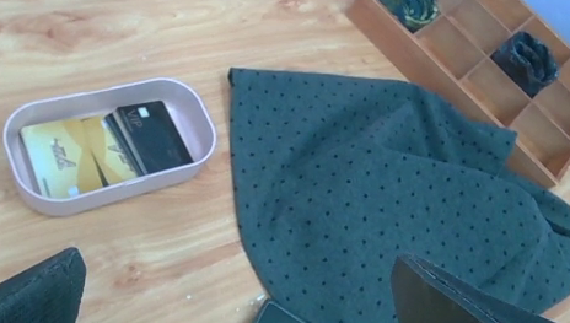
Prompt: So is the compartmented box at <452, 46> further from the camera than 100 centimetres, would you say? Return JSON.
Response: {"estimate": false}

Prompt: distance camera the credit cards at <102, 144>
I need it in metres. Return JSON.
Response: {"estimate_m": 0.498}

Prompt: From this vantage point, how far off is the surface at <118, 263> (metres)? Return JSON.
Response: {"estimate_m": 0.465}

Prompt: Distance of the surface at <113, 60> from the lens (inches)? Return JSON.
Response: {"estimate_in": 22.3}

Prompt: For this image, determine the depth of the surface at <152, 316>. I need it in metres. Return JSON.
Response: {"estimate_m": 0.456}

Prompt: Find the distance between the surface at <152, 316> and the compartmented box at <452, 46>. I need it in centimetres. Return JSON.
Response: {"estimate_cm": 54.8}

